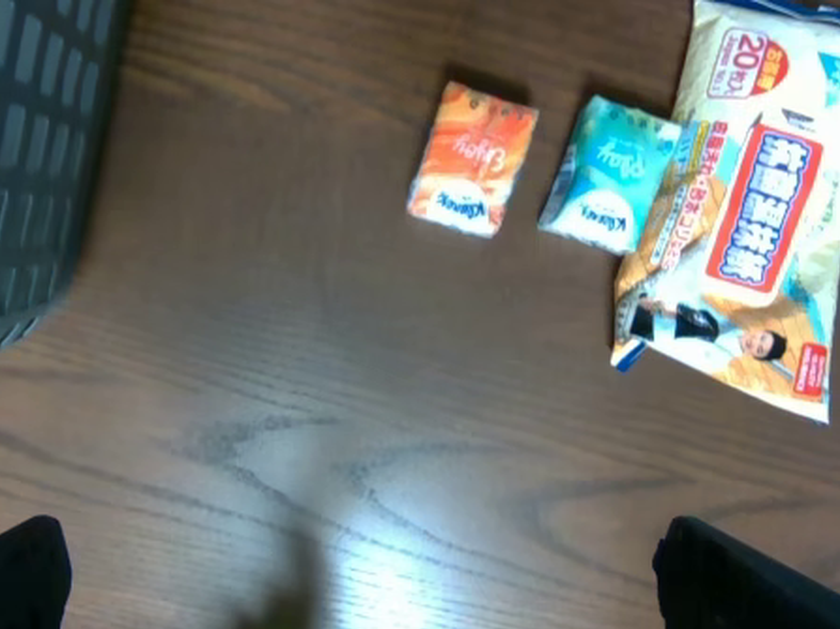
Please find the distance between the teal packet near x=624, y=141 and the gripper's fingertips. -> ~305 mm
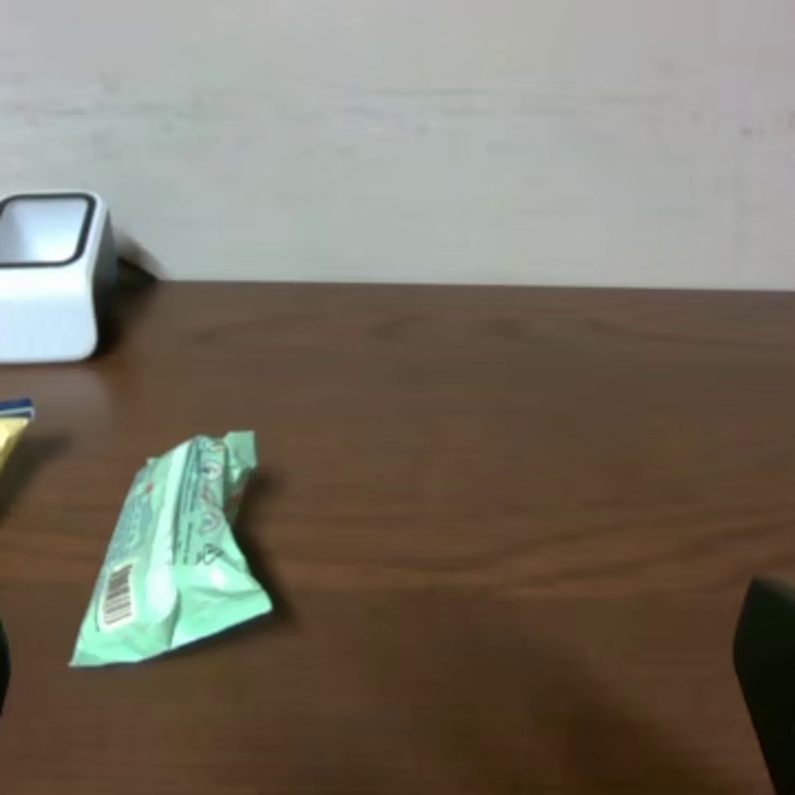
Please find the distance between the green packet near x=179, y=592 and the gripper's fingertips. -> ~201 mm
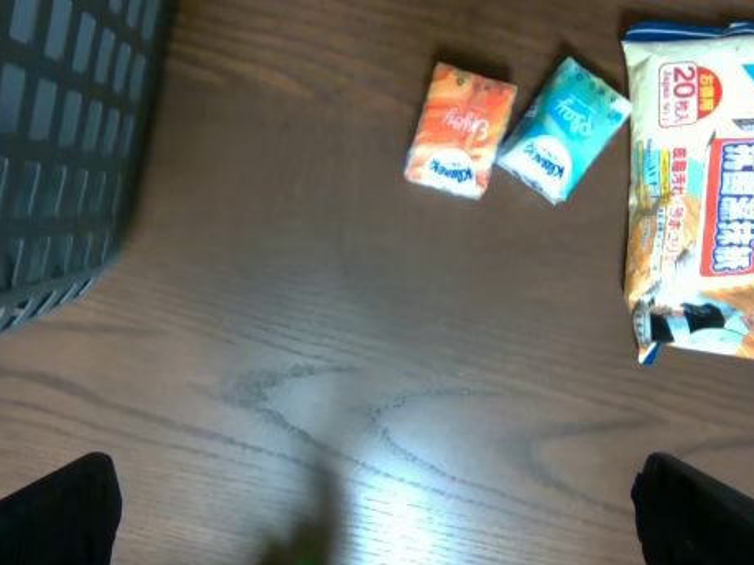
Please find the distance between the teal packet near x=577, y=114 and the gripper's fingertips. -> ~299 mm
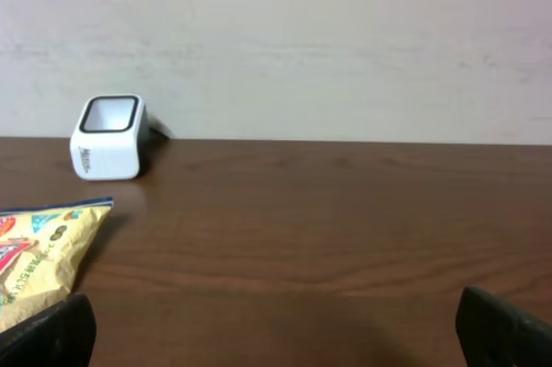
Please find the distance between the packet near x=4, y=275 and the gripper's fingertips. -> ~301 mm
